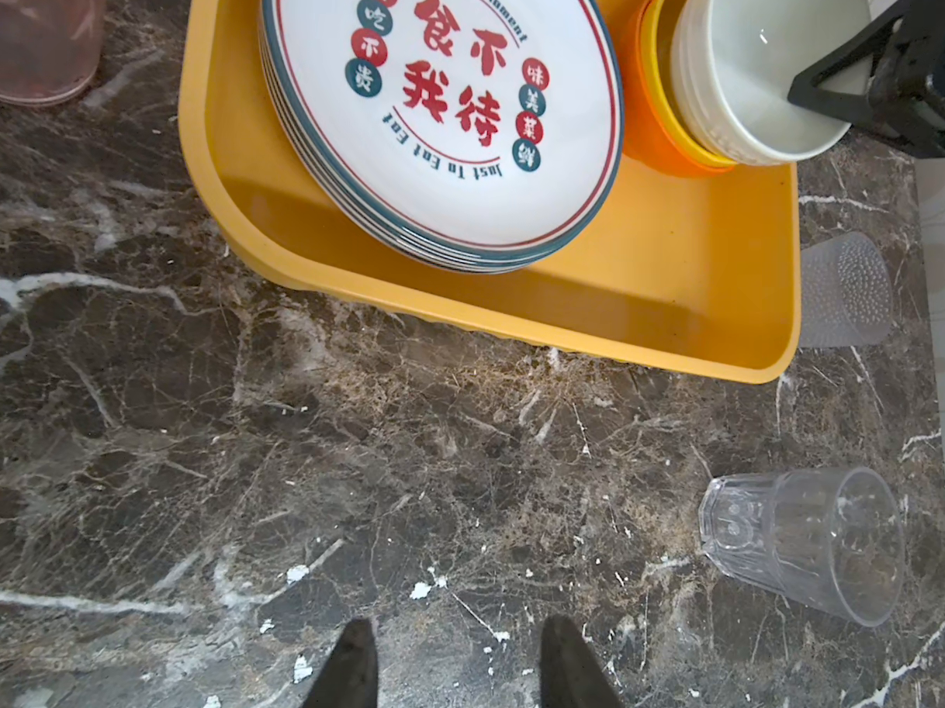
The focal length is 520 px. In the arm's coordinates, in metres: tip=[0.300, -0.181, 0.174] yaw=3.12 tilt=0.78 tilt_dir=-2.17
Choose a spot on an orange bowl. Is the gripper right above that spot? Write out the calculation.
Orange bowl: at (658, 139)
Going straight down, the gripper lands at: (277, 534)
Gap right in the picture ≈ 0.196 m
Gap up in the picture ≈ 0.203 m
Picture right, in the arm's axes = (cos(yaw), sin(yaw)) = (cos(3.12), sin(3.12)) = (-1.000, 0.022)
Picture up, in the arm's axes = (-sin(yaw), cos(yaw)) = (-0.022, -1.000)
Move = gap right × picture right + gap up × picture up = 0.196 × (-1.000, 0.022) + 0.203 × (-0.022, -1.000) = (-0.200, -0.199) m
New position = tip + move = (0.300, -0.181) + (-0.200, -0.199) = (0.100, -0.380) m
Length of the move = √((-0.200)² + (-0.199)²) = 0.282 m
Lined up (within 0.02 m)? 0.282 ≥ 0.02, so no
